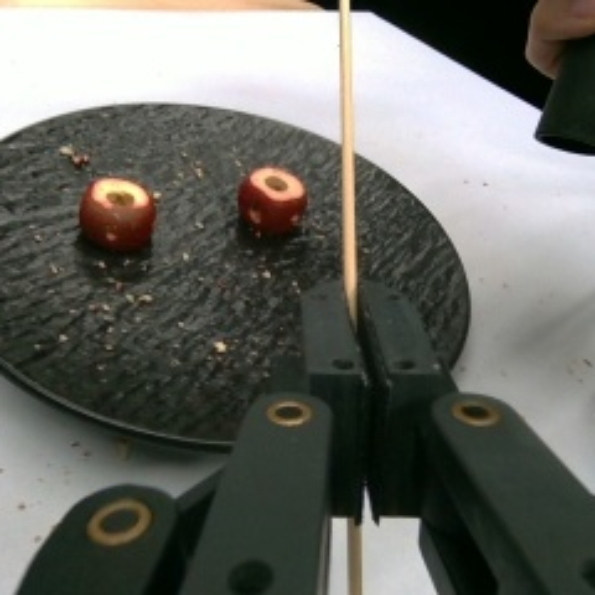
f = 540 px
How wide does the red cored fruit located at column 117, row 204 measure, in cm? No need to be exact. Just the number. 3
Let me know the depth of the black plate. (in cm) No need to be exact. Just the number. 18
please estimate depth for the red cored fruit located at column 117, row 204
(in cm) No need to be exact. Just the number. 21
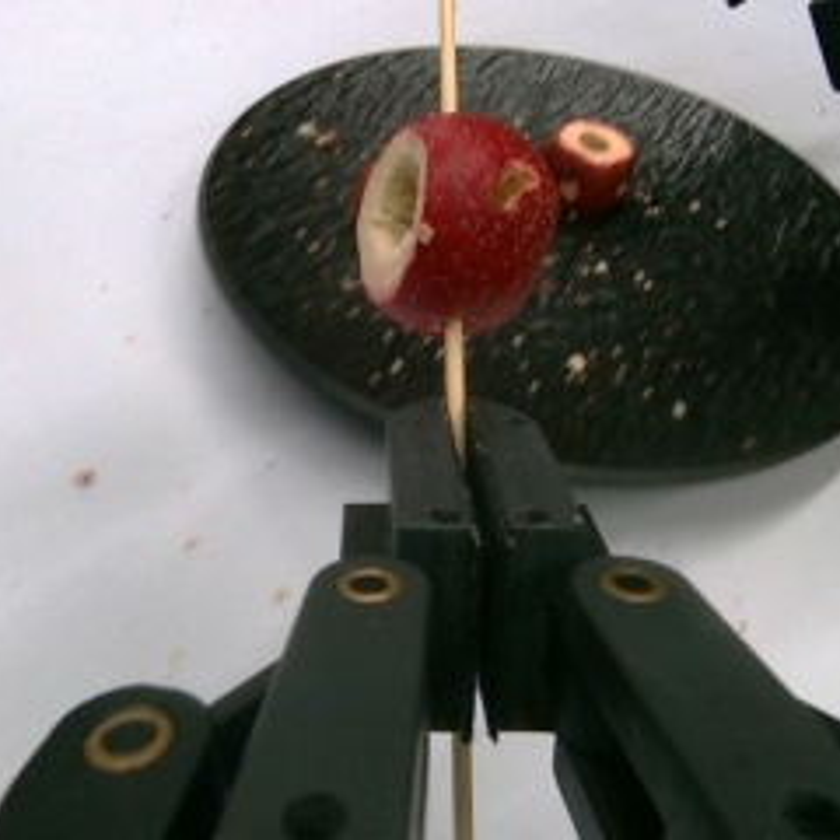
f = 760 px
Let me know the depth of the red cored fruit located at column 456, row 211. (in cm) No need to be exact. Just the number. 8
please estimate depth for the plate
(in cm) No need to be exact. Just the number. 21
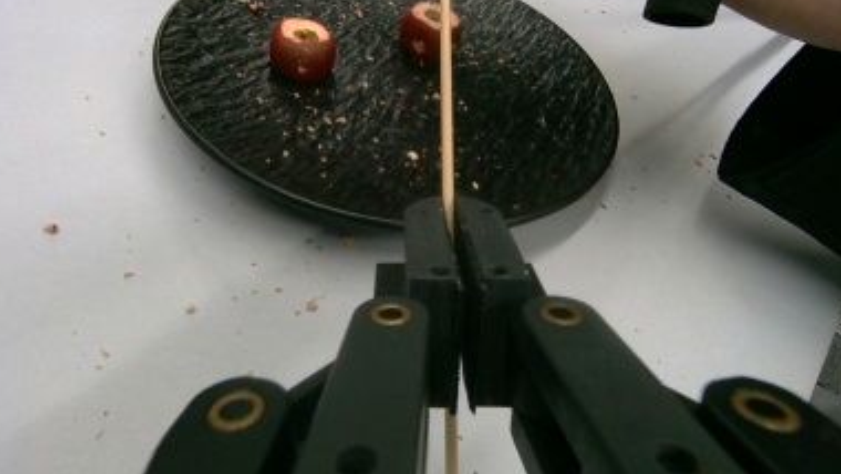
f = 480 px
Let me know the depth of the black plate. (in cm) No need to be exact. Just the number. 19
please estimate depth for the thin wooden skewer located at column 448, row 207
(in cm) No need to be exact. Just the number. 11
